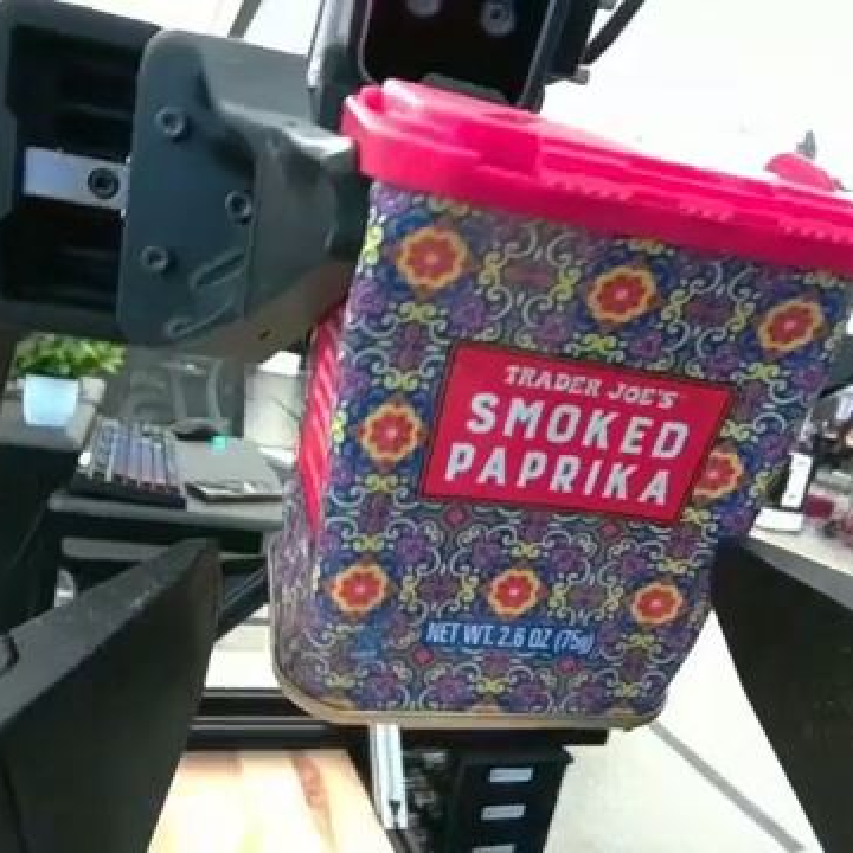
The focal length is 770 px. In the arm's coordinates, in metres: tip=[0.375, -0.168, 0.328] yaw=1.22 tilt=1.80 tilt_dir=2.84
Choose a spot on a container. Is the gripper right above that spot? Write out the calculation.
Container: pixel (572, 351)
Spot straight below the gripper: (449, 679)
Offset right in the image ≈ 0.003 m
Offset up in the image ≈ -0.017 m, after correcting for the viewing angle (in raw pixels, the point is above the landing spot)
Image right, in the arm's axes = (cos(yaw), sin(yaw)) = (cos(1.22), sin(1.22)) = (0.344, 0.939)
Image up, in the arm's axes = (-sin(yaw), cos(yaw)) = (-0.939, 0.344)
Move = offset right × image right + offset up × image up = 0.003 × (0.344, 0.939) + (-0.017) × (-0.939, 0.344) = (0.017, -0.003) m
New position = tip + move = (0.375, -0.168) + (0.017, -0.003) = (0.392, -0.171) m
Length of the move = √(0.017² + (-0.003)²) = 0.017 m
Lined up (within 0.02 m)? 0.017 < 0.02, so yes
